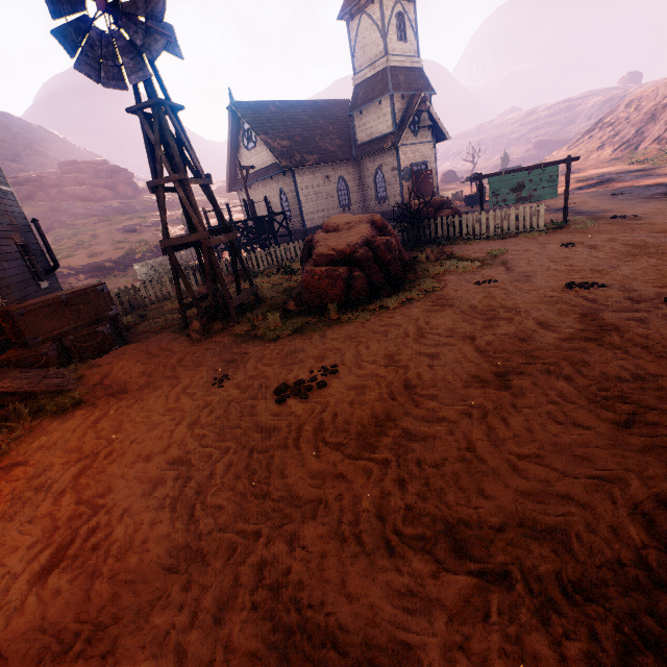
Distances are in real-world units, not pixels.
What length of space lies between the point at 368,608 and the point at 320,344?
467 centimetres

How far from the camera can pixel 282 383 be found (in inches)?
206

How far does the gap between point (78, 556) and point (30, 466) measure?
2.39 m

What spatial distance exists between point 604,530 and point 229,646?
276 centimetres

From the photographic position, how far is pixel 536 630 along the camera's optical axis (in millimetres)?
1974

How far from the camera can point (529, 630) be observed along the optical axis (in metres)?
1.97

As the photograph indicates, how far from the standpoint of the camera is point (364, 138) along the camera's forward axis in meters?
24.4

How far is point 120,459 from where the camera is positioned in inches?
172

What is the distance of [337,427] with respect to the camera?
4.11m

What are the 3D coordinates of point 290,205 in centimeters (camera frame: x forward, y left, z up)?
(2433, 316, 931)

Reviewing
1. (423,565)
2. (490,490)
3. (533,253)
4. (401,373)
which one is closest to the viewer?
(423,565)

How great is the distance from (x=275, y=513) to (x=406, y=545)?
4.04ft

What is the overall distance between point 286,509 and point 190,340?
20.6 ft

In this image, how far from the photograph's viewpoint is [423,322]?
661 cm

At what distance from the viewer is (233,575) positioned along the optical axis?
2.66m

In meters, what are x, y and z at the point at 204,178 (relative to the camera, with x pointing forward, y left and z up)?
(8.59, 3.32, 3.99)

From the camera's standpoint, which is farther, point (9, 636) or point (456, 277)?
point (456, 277)

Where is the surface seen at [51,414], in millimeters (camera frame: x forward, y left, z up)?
(5805, 4907, -1406)

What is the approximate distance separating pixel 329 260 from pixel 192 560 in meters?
6.55

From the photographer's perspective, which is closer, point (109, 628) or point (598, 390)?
point (109, 628)

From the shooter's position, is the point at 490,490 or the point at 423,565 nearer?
the point at 423,565

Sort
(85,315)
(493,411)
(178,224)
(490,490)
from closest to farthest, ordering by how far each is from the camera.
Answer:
(490,490) < (493,411) < (85,315) < (178,224)

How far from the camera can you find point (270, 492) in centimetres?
337
